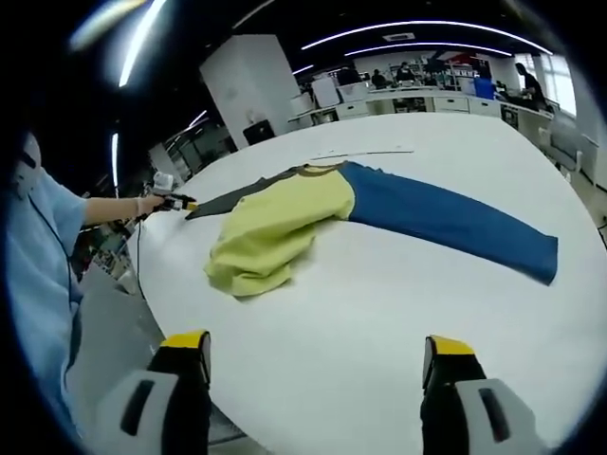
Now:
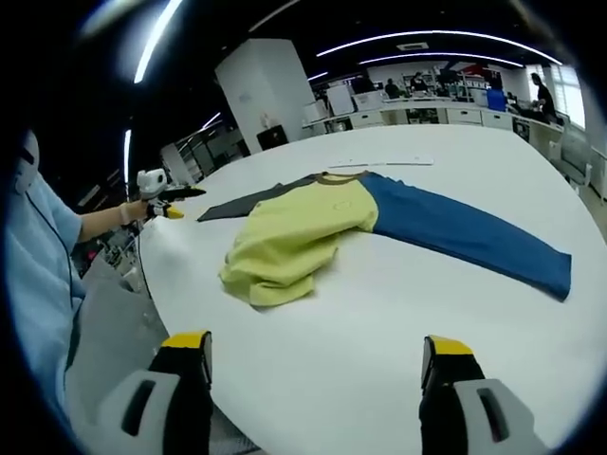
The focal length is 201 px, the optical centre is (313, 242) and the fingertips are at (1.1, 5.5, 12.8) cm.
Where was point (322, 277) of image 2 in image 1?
[299, 265]
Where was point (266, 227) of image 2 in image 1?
[247, 221]
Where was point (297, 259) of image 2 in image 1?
[276, 249]
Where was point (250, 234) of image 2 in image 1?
[233, 228]
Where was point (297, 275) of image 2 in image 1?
[275, 264]
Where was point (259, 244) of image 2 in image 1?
[241, 237]
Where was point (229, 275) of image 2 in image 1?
[213, 268]
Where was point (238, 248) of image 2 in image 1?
[221, 243]
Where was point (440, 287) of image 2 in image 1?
[418, 273]
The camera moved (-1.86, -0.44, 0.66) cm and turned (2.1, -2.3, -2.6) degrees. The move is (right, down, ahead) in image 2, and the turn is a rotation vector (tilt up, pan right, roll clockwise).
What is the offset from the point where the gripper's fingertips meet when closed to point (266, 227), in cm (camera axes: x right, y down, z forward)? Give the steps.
Same point in image 1: (247, 221)
Lens distortion: too large to triangulate
Estimated depth ≈ 30.1 cm
Right of the camera ≈ -7.3 cm
Down from the camera ≈ -2.3 cm
Offset = (right, down, depth) − fingertips = (-7.3, -2.3, 30.1) − (1.1, 5.5, 12.8) = (-8.4, -7.8, 17.3) cm
Between the fingers? no
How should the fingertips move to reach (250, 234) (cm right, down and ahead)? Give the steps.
Same point in image 1: (233, 228)
Lens distortion: small
Corrected for the turn = (233, 228) rotated by (-2.1, 2.3, 2.6) degrees = (243, 232)
Disparity in x = 243 − 250 = -7 px, too small to triangulate
Estimated depth ≈ 29.5 cm
Right of the camera ≈ -9.5 cm
Down from the camera ≈ -1.3 cm
Offset = (right, down, depth) − fingertips = (-9.5, -1.3, 29.5) − (1.1, 5.5, 12.8) = (-10.6, -6.8, 16.7) cm
Between the fingers? no
